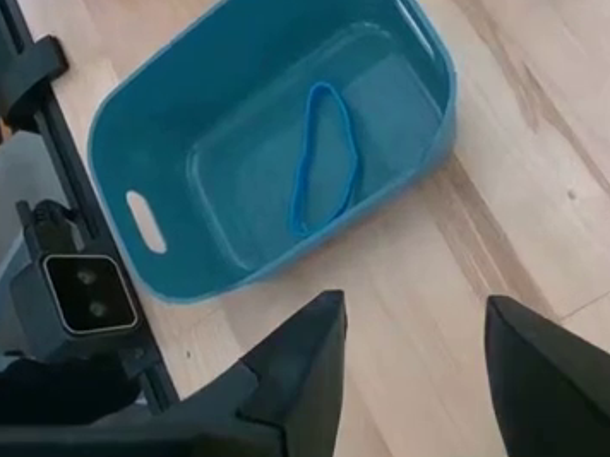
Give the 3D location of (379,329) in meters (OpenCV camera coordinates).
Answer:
(0.035, 0.047, 0.254)

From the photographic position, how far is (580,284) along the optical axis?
21.9 centimetres

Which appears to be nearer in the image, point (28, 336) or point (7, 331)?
point (28, 336)

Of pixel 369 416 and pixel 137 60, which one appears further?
pixel 137 60

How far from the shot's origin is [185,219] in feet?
0.927

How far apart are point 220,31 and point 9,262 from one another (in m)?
1.371

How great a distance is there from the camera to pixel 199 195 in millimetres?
296

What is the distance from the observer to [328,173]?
271mm

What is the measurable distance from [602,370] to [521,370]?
0.048ft

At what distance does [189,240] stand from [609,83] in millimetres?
203

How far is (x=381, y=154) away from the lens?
26.0 centimetres

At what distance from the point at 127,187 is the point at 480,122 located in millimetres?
164

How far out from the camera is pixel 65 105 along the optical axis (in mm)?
351

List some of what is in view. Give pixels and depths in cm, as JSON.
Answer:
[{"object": "blue basket", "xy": [187, 124], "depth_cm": 28.5}]

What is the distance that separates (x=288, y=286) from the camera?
0.277 meters

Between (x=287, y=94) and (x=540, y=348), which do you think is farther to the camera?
(x=287, y=94)

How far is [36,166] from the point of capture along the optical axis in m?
1.535

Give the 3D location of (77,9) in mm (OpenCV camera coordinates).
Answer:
(-139, -136, 355)
